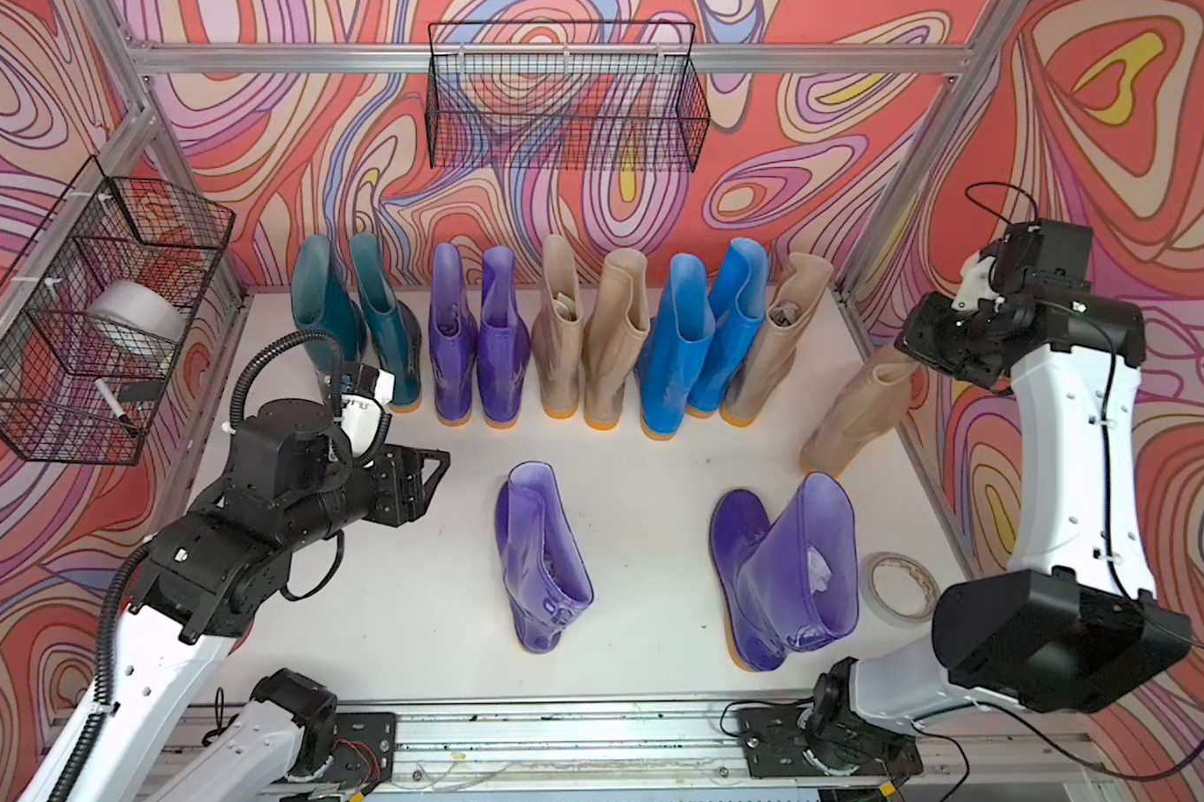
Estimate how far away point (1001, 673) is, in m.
0.450
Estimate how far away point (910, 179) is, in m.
1.052
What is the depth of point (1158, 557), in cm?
66.6
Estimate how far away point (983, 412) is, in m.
0.910
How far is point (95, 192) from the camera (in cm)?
80.2
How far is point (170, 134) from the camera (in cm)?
98.8
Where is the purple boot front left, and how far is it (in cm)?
(552, 582), 60.6 cm
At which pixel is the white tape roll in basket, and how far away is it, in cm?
(129, 303), 75.6 cm
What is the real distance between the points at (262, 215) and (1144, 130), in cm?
120.1
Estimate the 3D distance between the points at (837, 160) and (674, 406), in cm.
50.8
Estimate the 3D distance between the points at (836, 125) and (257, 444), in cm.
98.4
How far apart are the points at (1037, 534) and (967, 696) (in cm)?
15.7
